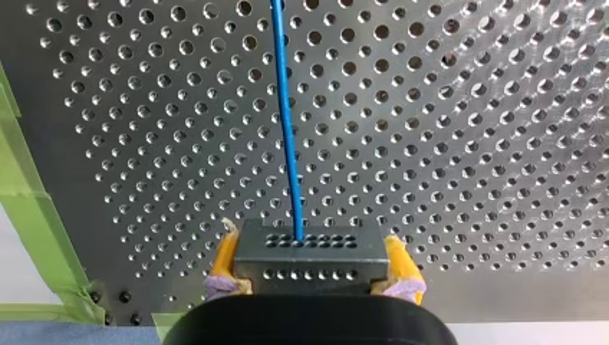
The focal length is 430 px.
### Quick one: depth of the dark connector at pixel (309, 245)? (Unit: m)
Somewhere near 0.122 m.

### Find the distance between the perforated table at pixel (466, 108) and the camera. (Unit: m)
Close to 0.280 m.

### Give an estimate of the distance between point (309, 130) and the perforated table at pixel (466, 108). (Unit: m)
That's roughly 0.103 m.

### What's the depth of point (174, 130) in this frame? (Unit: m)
That's 0.302 m.

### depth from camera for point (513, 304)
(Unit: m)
Roughly 0.372 m.

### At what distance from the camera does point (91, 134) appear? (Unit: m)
That's 0.308 m.

